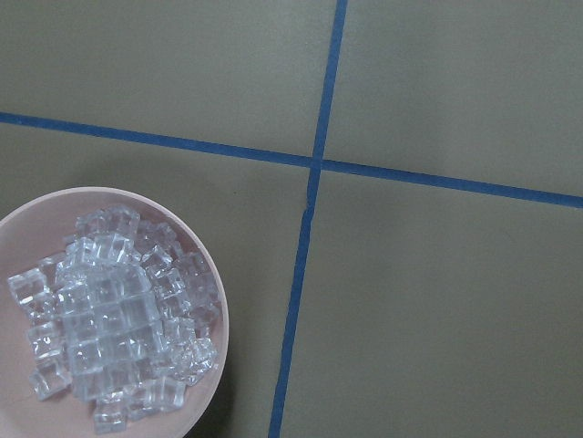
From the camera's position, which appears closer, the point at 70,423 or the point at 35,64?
the point at 70,423

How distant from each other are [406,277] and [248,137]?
19.9 centimetres

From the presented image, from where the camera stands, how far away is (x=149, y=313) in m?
0.34

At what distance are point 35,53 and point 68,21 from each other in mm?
45

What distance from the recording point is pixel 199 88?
16.04 inches

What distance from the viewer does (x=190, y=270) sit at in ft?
1.15

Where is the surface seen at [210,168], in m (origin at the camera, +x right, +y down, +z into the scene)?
(-0.078, -0.047, 0.402)

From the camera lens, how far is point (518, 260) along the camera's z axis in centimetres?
38.8

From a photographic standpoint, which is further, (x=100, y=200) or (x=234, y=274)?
(x=234, y=274)

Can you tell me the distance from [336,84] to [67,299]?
301mm

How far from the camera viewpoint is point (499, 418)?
0.38m

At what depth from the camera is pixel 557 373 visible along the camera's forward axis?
0.38 meters

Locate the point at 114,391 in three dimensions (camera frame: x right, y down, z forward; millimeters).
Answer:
(-142, 138, 334)

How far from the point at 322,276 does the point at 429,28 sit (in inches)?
10.15

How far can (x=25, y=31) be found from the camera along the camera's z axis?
1.366 feet

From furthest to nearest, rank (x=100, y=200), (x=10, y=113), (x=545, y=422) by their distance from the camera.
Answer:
(x=10, y=113)
(x=545, y=422)
(x=100, y=200)

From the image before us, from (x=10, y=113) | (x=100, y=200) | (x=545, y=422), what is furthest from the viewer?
(x=10, y=113)

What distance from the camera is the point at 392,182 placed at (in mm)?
396

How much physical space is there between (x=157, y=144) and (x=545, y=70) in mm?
377

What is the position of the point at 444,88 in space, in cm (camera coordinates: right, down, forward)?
(14.4, -12.3, 40.1)

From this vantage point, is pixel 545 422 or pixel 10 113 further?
pixel 10 113

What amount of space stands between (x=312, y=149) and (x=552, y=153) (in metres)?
0.22

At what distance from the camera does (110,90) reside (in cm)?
41.0
